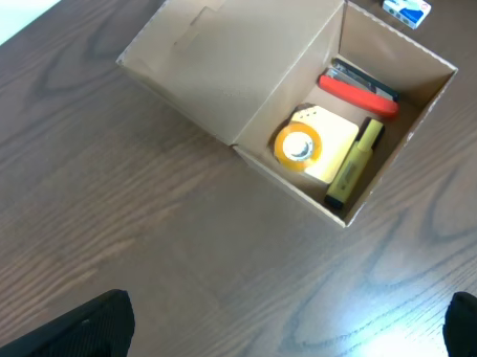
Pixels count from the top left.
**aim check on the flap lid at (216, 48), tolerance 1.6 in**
No.

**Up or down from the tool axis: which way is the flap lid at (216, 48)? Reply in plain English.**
For pointing at the flap lid at (216, 48), the required vertical shift in the tool frame is up.

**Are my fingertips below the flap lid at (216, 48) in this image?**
Yes.

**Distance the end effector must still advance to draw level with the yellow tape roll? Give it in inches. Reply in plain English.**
The remaining forward travel before the fingers are even with the yellow tape roll is 12.3 in.

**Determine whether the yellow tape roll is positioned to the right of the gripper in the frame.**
Yes.

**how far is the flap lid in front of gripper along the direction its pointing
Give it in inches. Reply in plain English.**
For the fingertips to be even with the flap lid, the arm must advance 12.3 in.

